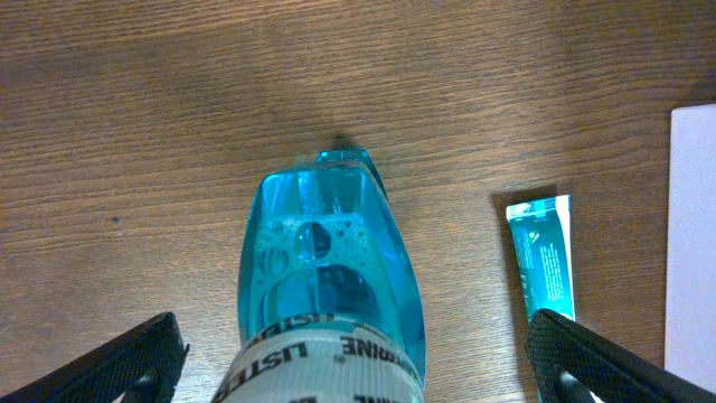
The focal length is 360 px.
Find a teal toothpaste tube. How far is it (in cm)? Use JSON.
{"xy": [538, 218], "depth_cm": 19.2}
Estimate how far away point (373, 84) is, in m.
0.190
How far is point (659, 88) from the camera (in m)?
0.188
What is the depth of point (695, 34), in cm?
18.3
